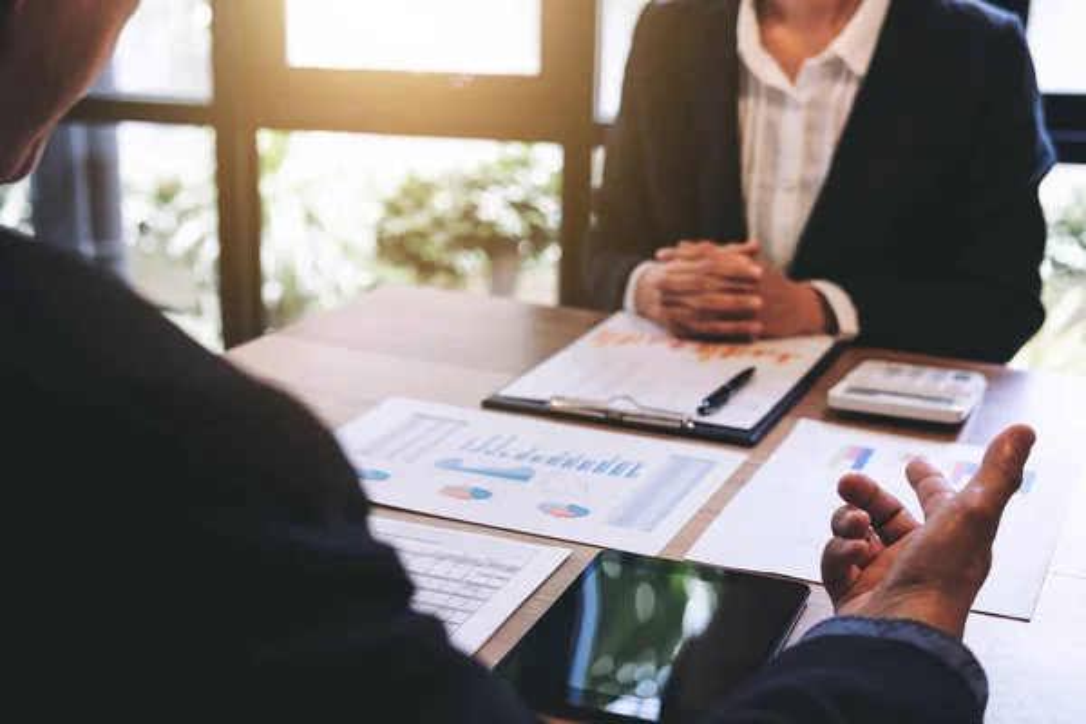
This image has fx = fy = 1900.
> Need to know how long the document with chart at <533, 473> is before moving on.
0.30m
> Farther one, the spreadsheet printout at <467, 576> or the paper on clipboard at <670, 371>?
the paper on clipboard
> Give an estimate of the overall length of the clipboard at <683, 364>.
0.30m
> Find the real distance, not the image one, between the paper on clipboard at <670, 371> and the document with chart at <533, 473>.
0.28m
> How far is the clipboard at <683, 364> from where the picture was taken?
1.77m
